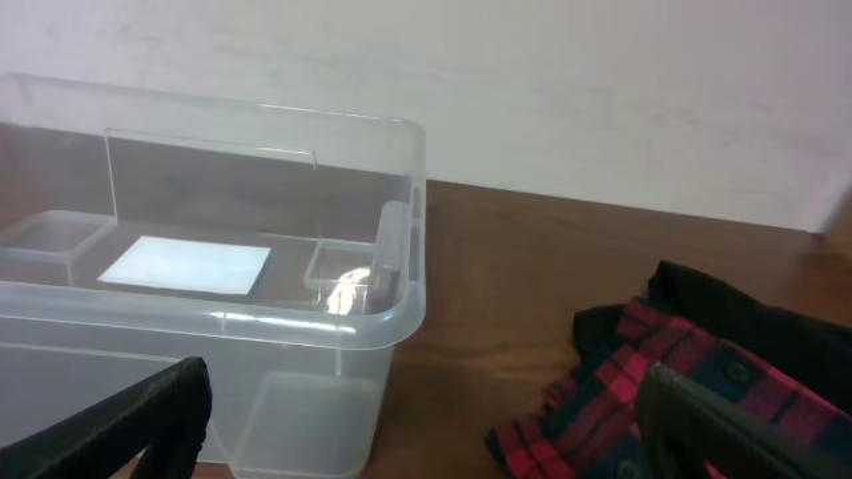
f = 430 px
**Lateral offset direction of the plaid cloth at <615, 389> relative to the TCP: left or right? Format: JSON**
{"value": "right"}

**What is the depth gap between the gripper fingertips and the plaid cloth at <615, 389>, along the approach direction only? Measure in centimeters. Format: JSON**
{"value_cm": 12.4}

